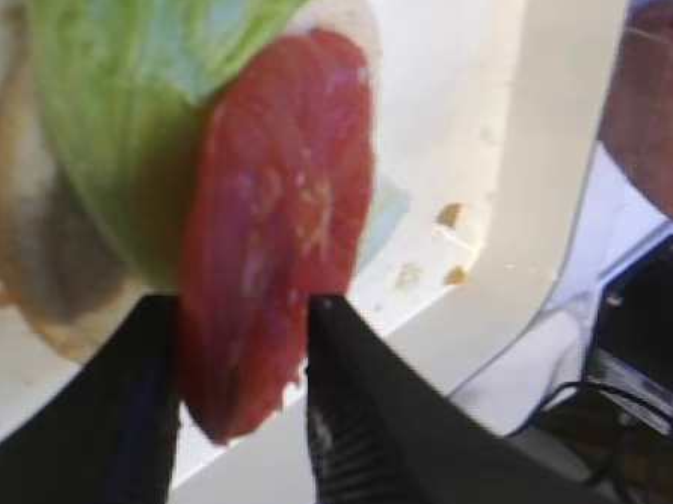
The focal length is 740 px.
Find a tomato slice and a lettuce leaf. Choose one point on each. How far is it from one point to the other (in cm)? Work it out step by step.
Tomato slice: pixel (284, 189), depth ≈ 11.6 cm
Lettuce leaf: pixel (153, 5), depth ≈ 10.9 cm
Gap in the image plane ≈ 3.4 cm
Depth gap = 11.6 - 10.9 = 0.7 cm
Total distance = sqrt(gap in the image plane^2 + depth gap^2) = sqrt(3.4^2 + 0.7^2) = 3.5 cm
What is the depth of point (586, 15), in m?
0.202
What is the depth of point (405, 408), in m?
0.081
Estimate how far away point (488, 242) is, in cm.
25.8
